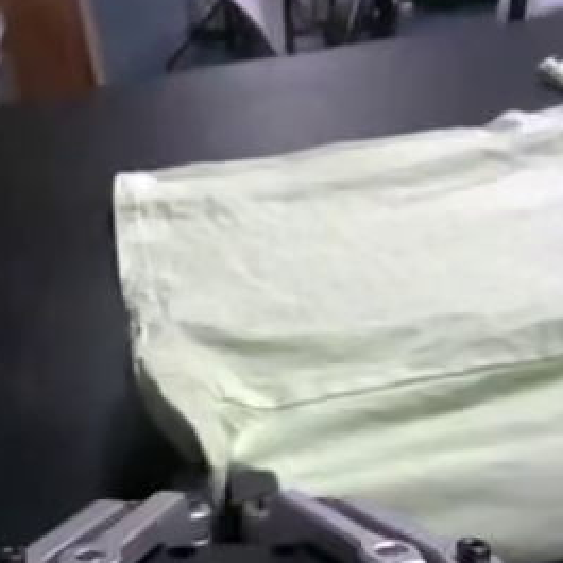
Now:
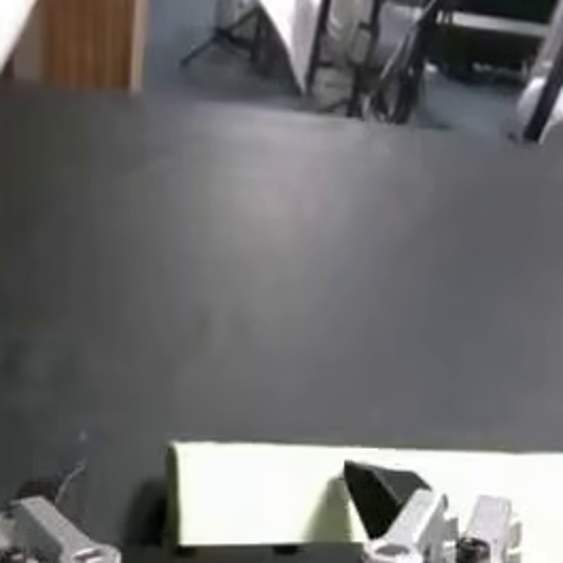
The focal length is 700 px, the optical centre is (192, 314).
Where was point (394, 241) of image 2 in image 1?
[300, 140]
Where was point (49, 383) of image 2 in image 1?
[33, 292]
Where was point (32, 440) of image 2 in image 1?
[25, 325]
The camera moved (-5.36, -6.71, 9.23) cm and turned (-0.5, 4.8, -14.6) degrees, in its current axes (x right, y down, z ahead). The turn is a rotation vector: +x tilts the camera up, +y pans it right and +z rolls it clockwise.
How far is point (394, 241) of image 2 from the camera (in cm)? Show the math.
In image 1: (300, 140)
Lens distortion: small
Without the rotation = (300, 140) rotated by (0.5, -4.8, 14.6) degrees = (282, 161)
Shift in x = 282 - 394 = -112 px
Pixels from centre = 282 - 192 = 90 px
Depth = (focal length × move right - pixels from centre × move ahead) / shift = (700 × (-5.36) - 90 × 9.23) / (-112) = (-3752 - 830.7) / (-112) = -4582.7 / (-112) = 40.9 cm
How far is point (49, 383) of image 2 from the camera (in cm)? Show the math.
In image 1: (33, 292)
Lens distortion: small
Without the rotation = (33, 292) rotated by (0.5, -4.8, 14.6) degrees = (-18, 238)
Shift in y = 238 - 383 = -145 px
Pixels from centre = 238 - 314 = -76 px
Depth = (focal length × move down - pixels from centre × move ahead) / shift = (700 × (-6.71) - (-76) × 9.23) / (-145) = (-4697 - (-701.48)) / (-145) = -3995.52 / (-145) = 27.6 cm
